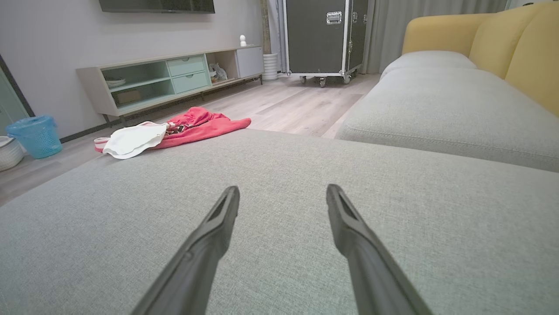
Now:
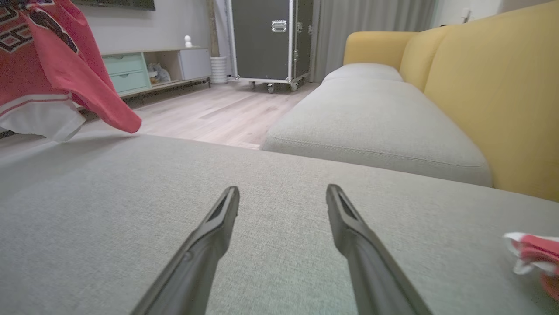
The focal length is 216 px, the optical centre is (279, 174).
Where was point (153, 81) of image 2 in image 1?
[212, 80]
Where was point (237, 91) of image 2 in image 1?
[288, 86]
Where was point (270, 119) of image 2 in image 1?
[325, 113]
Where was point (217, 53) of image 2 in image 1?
[269, 50]
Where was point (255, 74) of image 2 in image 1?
[307, 69]
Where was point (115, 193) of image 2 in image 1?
[246, 174]
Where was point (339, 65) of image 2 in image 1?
[398, 55]
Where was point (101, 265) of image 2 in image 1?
[264, 230]
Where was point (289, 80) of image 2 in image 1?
[342, 73]
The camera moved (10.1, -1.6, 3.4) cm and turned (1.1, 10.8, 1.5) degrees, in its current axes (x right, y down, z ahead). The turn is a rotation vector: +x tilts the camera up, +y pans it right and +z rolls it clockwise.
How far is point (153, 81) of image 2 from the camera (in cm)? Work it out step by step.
In image 1: (212, 80)
Lens distortion: small
Without the rotation = (212, 80) rotated by (-1.1, -10.8, -1.5) degrees = (162, 80)
Parallax in x = 162 - 153 = 9 px, too small to triangulate
Depth by eye: about 229.6 cm
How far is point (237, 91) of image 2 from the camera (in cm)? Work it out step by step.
In image 1: (288, 86)
Lens distortion: small
Without the rotation = (288, 86) rotated by (-1.1, -10.8, -1.5) degrees = (245, 90)
Parallax in x = 245 - 237 = 8 px, too small to triangulate
Depth by eye: about 275.7 cm
